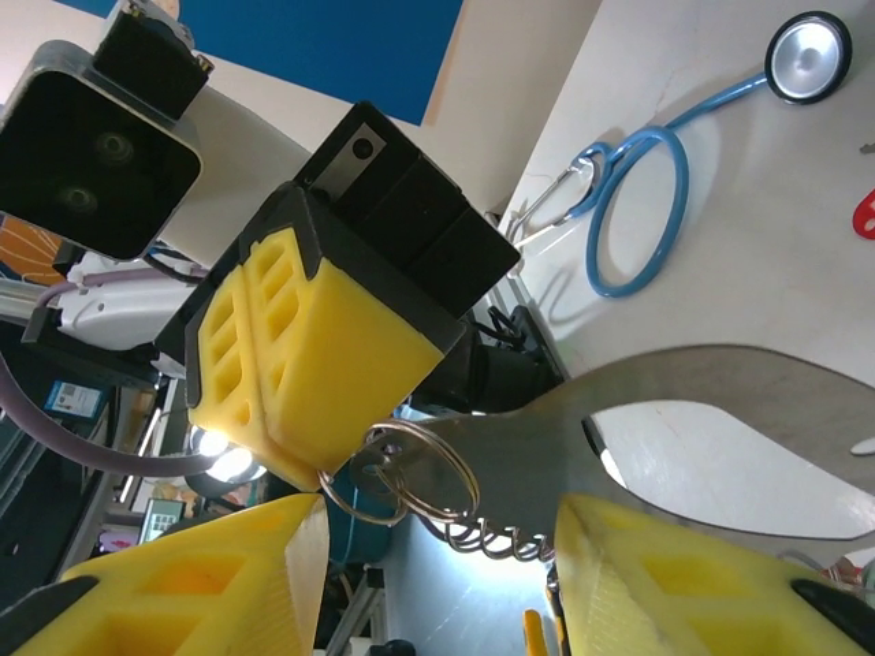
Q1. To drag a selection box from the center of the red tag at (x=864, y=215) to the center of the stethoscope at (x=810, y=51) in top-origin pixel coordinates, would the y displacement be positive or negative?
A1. negative

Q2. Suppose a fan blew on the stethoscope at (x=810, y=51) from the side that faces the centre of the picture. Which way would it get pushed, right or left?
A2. right

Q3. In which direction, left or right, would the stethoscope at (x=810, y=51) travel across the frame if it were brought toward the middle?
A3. left

